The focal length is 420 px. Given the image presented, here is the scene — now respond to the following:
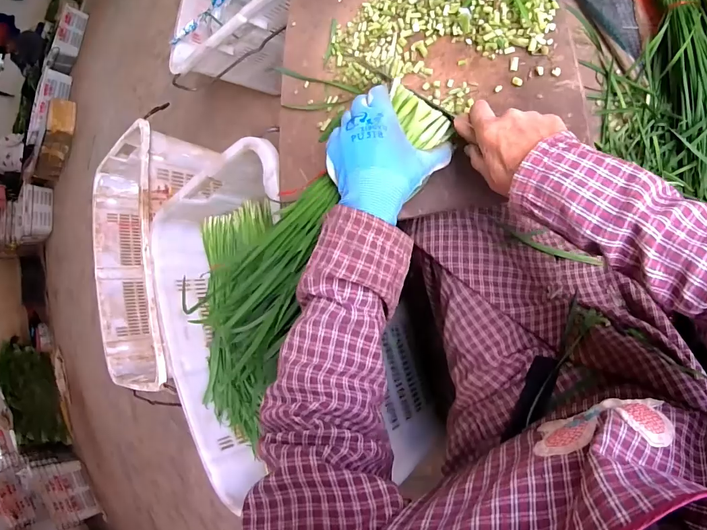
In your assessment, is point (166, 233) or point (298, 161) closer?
point (298, 161)

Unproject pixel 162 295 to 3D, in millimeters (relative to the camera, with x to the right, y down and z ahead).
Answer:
(-446, 76, 880)

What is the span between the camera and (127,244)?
129.7 cm

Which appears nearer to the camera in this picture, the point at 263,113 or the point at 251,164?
the point at 251,164

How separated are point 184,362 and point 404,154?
74.4 cm

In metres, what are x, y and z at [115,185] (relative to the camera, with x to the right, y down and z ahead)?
(-0.853, -0.240, 1.258)

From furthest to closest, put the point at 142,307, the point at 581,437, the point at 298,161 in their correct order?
the point at 142,307 > the point at 298,161 > the point at 581,437

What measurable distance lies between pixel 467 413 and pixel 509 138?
0.322m

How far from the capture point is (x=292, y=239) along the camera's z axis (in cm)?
45.5

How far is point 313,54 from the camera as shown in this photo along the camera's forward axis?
1.814ft

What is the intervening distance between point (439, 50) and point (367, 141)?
0.561 ft

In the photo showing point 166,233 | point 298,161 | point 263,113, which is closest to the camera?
point 298,161

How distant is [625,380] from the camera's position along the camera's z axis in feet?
1.160

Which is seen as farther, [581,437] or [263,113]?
[263,113]

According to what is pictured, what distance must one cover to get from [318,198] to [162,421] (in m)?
1.867

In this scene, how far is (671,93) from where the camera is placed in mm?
505

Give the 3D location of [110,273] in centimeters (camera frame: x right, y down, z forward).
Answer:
(-79.0, 4.6, 115.9)

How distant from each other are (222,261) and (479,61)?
2.323 ft

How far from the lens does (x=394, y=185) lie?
350mm

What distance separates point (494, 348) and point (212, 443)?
27.99 inches

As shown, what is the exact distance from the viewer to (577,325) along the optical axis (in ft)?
1.412

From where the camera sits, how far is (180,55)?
880 millimetres

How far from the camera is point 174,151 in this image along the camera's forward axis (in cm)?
103.9
